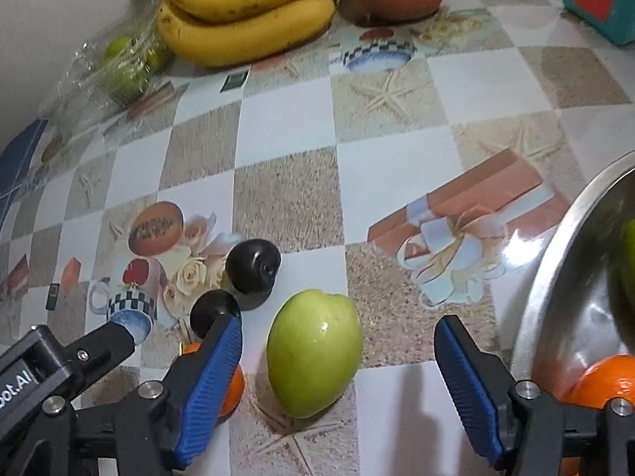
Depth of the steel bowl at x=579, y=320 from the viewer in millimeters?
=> 124 millimeters.
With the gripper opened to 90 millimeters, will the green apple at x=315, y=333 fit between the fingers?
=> Yes.
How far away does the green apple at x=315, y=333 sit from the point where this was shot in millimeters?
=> 125 millimeters.
